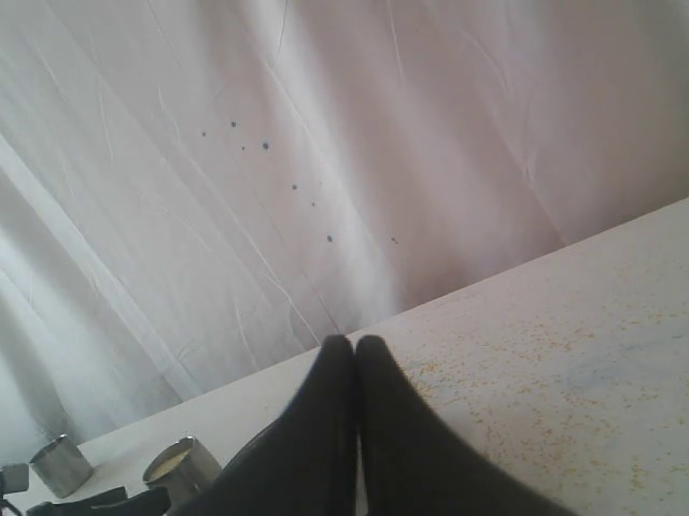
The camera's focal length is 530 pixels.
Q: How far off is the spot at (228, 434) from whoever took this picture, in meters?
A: Around 0.755 meters.
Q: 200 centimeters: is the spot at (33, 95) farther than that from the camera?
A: Nope.
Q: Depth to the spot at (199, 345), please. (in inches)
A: Around 39.4 inches.
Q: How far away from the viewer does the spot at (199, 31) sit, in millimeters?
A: Around 796 millimeters.
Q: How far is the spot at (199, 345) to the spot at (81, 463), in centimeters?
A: Around 27.6 centimeters.
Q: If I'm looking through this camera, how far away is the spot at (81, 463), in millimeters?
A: Around 936 millimeters.
